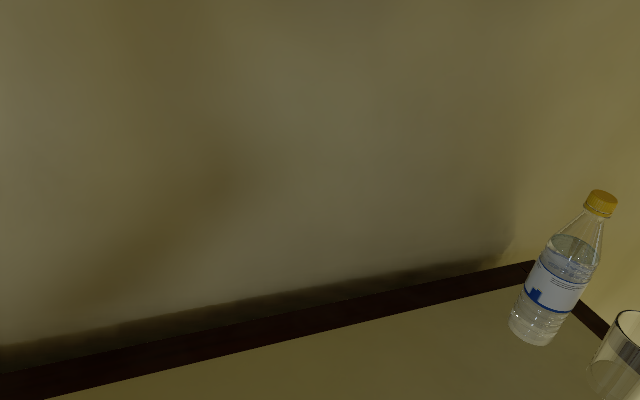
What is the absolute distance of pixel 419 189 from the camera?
0.773 metres

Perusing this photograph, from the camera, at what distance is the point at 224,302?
2.352 ft

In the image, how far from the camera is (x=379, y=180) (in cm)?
72.6

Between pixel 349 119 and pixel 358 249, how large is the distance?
0.676ft

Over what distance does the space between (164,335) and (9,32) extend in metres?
0.388

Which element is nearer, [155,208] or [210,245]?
[155,208]

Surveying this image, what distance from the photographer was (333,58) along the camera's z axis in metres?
0.590

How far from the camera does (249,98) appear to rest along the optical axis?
569 millimetres

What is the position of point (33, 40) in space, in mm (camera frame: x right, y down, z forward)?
(-216, -120, 448)

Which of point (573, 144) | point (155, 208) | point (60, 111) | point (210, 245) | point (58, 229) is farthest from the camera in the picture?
point (573, 144)

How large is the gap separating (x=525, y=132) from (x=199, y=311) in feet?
1.610

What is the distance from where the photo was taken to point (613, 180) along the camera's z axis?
3.319ft

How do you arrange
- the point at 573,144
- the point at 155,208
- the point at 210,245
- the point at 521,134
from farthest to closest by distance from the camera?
the point at 573,144 → the point at 521,134 → the point at 210,245 → the point at 155,208

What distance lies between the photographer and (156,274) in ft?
2.098

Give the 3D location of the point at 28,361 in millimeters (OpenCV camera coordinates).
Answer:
(-305, 169, 623)

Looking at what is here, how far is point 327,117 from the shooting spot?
2.065ft

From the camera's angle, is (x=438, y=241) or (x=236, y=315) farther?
(x=438, y=241)

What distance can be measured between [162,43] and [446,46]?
31.4 cm

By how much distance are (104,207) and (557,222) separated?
74.6 cm

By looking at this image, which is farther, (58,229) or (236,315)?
(236,315)

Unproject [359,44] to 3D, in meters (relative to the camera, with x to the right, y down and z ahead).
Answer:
(0.039, -0.155, 0.595)

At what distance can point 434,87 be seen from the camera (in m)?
0.680

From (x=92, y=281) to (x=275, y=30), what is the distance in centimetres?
31.0
